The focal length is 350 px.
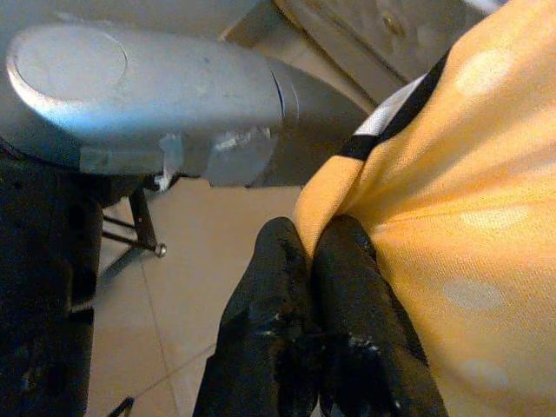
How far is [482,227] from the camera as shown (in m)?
0.077

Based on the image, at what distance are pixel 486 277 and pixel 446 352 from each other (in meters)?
0.019

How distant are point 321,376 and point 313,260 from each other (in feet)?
0.082

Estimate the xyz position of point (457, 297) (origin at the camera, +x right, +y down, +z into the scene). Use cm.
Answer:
(4.0, 2.0, 7.9)

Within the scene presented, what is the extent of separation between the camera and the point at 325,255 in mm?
76

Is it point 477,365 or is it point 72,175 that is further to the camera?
point 72,175

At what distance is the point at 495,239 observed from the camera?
0.075 metres

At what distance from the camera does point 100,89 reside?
170 mm

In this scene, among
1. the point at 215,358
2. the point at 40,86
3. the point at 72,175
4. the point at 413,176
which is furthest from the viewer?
the point at 72,175

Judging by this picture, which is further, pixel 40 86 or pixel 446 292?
pixel 40 86

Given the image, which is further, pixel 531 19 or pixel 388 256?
pixel 388 256

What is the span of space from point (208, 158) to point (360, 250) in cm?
15.1

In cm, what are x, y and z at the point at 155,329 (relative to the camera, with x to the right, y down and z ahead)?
(-34.0, 34.0, 97.5)

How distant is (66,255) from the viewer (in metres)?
0.179

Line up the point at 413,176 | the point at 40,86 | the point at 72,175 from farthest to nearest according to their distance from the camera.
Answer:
the point at 72,175 → the point at 40,86 → the point at 413,176

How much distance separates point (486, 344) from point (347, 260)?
0.121 feet

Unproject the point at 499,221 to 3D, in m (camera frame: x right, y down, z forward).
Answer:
(0.048, 0.003, 0.076)

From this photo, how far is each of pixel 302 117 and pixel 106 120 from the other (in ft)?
0.382

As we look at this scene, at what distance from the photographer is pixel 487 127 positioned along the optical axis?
7.7 centimetres

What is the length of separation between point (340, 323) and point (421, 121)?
0.047 meters

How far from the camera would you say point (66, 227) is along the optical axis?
0.600 feet

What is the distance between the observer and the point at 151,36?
0.193 m

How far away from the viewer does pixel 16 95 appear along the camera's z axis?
0.159 m
